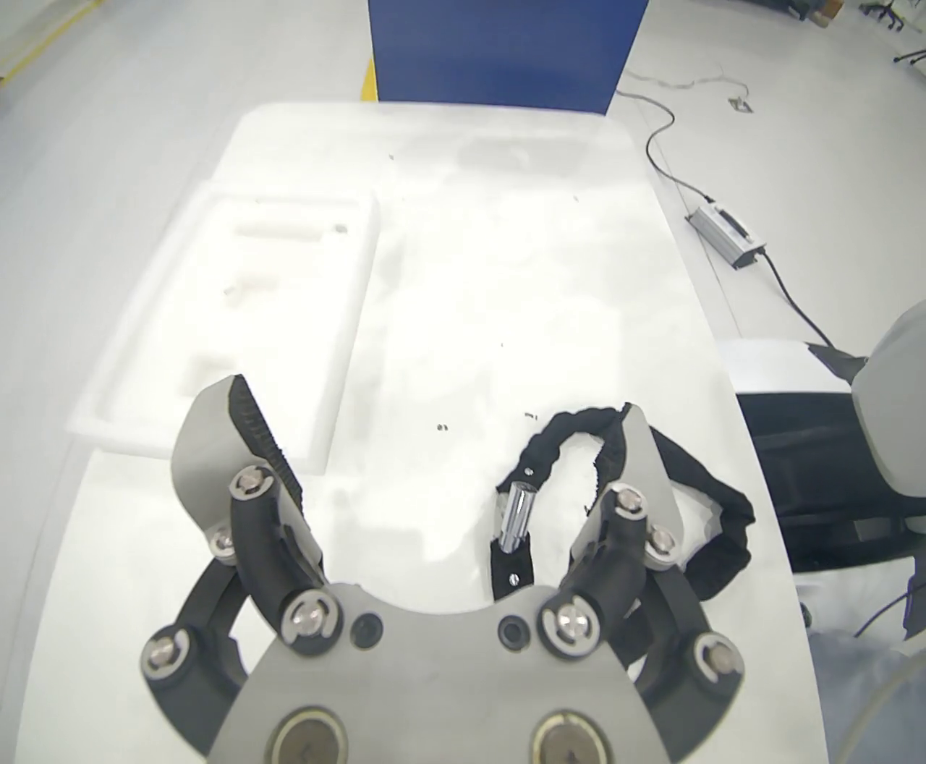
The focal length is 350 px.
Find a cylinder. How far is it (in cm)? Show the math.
Location: (517, 517)
Endpoints: (507, 553), (524, 482)
Apparent size = √((524 - 507)² + (553 - 482)²) = 73 px
Physical size ≈ 5.1 cm
Distance = focal length · physical size / apparent size = 350 · 5.1 / 73 = 24.5 cm
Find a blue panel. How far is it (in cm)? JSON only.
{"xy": [507, 51], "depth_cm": 51.3}
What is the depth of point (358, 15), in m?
1.986
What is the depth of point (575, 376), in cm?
33.5
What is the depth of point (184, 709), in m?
0.057
